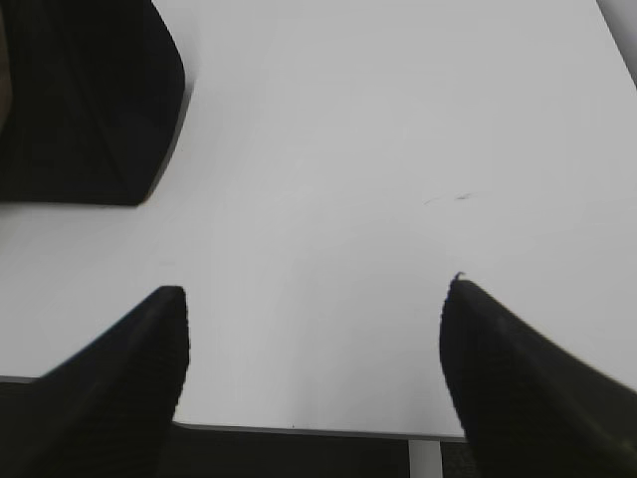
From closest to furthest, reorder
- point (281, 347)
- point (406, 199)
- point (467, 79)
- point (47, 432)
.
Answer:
point (47, 432) < point (281, 347) < point (406, 199) < point (467, 79)

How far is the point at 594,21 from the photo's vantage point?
1.584 ft

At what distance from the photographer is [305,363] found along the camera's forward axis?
1.014ft

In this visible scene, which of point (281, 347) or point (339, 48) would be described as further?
point (339, 48)

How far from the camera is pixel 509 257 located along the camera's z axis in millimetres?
343

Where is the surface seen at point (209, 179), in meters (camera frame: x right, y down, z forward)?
(-0.090, -0.033, 0.396)

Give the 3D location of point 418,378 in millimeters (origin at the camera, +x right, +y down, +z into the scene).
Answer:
(60, 97, 300)

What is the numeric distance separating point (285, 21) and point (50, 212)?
0.955ft

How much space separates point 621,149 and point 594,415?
1.283 ft

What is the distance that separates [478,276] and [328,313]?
10.6cm

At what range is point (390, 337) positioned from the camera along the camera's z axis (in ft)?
1.035

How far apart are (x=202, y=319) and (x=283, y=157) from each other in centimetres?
14.8

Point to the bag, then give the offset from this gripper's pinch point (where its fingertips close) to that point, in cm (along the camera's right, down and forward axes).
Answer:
(81, 100), offset (-15.2, -10.3, 19.3)

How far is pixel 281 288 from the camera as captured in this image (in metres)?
0.339

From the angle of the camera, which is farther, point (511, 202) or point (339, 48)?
point (339, 48)

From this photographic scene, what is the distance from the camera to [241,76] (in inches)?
18.22

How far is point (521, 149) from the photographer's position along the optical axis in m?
0.397

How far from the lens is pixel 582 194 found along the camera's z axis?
36.9 centimetres
